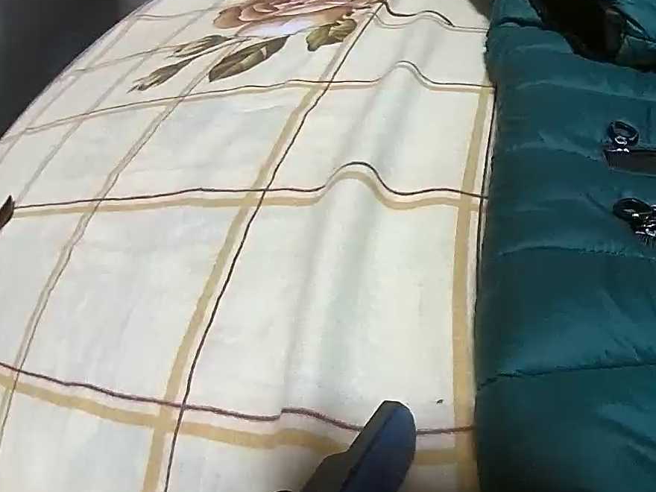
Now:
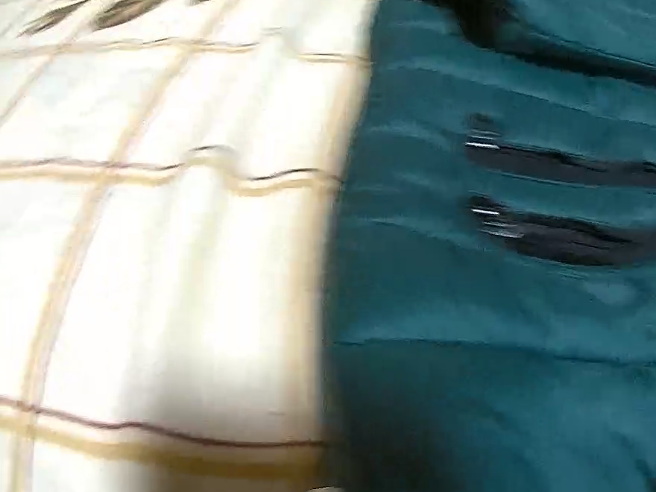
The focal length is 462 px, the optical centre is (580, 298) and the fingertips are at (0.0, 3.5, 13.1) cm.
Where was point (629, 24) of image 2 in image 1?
out of view
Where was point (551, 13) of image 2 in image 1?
out of view
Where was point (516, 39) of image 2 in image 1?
[637, 52]
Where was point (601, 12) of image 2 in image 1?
out of view
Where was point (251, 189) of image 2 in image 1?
[400, 202]
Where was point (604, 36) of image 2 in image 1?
out of view
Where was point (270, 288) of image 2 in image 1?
[427, 291]
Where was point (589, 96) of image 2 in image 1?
out of view
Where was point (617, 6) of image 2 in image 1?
out of view
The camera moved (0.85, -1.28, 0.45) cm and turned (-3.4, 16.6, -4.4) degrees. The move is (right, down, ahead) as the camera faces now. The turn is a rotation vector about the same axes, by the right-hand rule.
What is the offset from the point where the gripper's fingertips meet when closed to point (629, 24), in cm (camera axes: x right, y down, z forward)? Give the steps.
Match in image 1: out of view, so can't triangulate
Depth by eye ≈ 24.2 cm
Right of the camera ≈ 2.9 cm
Down from the camera ≈ -16.5 cm
From the fingertips = (right, down, depth) - fingertips = (2.9, -16.5, 24.2) - (0.0, 3.5, 13.1) = (2.9, -20.0, 11.1) cm
Is that point where the fingertips would close? no
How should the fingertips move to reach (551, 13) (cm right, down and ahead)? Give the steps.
Match in image 1: out of view, so can't triangulate
Depth by eye ≈ 21.2 cm
Right of the camera ≈ -1.6 cm
Down from the camera ≈ -15.2 cm
From the fingertips = (right, down, depth) - fingertips = (-1.6, -15.2, 21.2) - (0.0, 3.5, 13.1) = (-1.6, -18.7, 8.1) cm
Is that point where the fingertips would close? no
